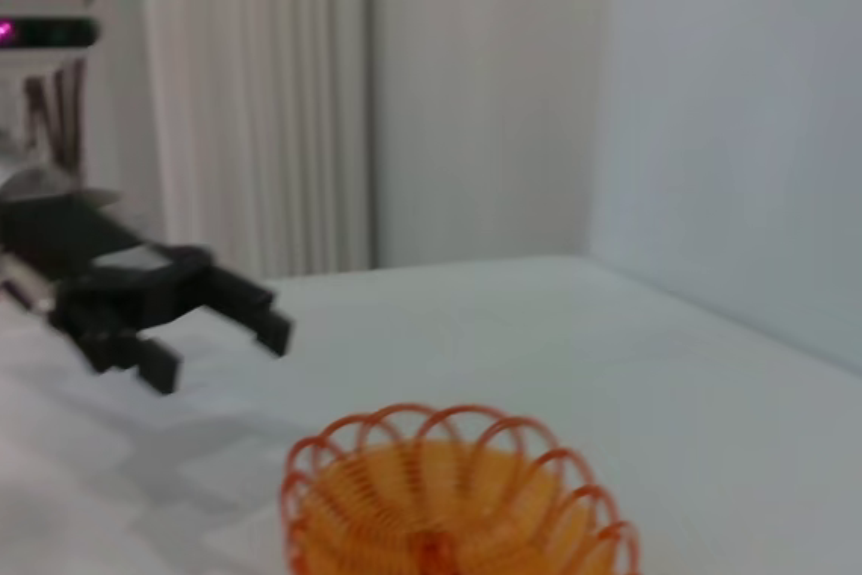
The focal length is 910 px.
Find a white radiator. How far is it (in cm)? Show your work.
Location: (259, 79)
Edges: (161, 139), (367, 134)
Apparent size = sqrt((367 - 161)^2 + (139 - 134)^2) = 206 px
Actual size: about 38.2 cm
Distance from the camera = focal length * actual size / apparent size = 910 * 38.2 / 206 = 168.7 cm
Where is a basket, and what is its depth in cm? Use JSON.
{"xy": [463, 553], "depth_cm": 37.3}
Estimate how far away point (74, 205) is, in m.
0.446
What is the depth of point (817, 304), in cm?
60.7
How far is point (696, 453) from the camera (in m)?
0.475
